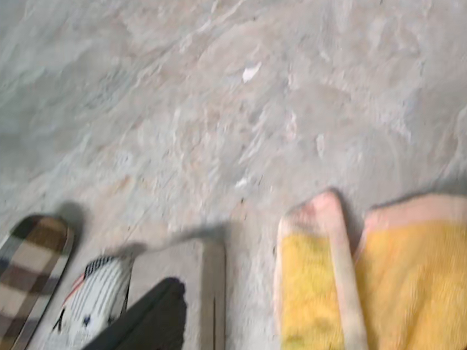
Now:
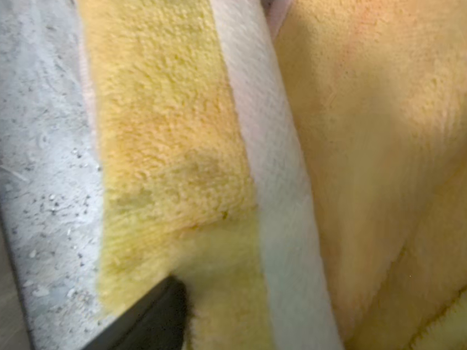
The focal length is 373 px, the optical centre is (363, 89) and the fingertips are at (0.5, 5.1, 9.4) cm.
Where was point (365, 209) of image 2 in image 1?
[387, 343]
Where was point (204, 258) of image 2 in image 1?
out of view
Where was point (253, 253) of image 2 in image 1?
out of view
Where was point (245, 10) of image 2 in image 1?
[343, 255]
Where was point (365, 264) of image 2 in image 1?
out of view
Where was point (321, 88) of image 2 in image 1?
[372, 286]
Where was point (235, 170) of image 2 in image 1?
[335, 325]
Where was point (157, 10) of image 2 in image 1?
[311, 255]
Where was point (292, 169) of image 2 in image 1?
[358, 324]
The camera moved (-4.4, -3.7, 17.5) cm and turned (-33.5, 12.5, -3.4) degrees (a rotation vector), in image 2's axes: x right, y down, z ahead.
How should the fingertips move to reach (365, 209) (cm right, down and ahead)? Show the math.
In image 1: (387, 343)
Lens distortion: small, but non-square pixels can throw off triangulation
Depth ≈ 9.9 cm
Right of the camera ≈ 0.1 cm
Down from the camera ≈ 3.0 cm
Offset = (right, down, depth) - fingertips = (0.1, 3.0, 9.9) - (0.5, 5.1, 9.4) = (-0.4, -2.1, 0.5) cm
If I closed now, would that point be between the fingertips? maybe
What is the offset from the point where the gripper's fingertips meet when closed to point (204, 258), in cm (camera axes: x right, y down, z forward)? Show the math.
In image 1: out of view, so can't triangulate
Depth ≈ 9.3 cm
Right of the camera ≈ -4.0 cm
Down from the camera ≈ 4.0 cm
Offset = (right, down, depth) - fingertips = (-4.0, 4.0, 9.3) - (0.5, 5.1, 9.4) = (-4.5, -1.1, -0.1) cm
If I closed now, would that point be between the fingertips? maybe
